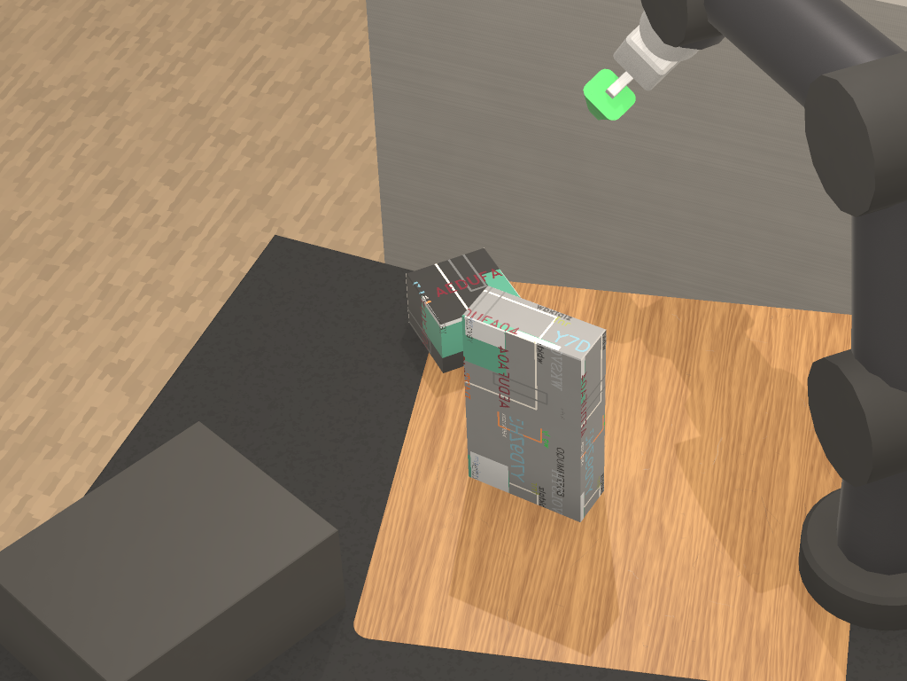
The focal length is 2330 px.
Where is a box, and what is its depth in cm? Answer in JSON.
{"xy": [535, 402], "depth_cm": 167.0}
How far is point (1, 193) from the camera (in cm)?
344.2
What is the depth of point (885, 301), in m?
1.49
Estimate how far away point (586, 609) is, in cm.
166.9
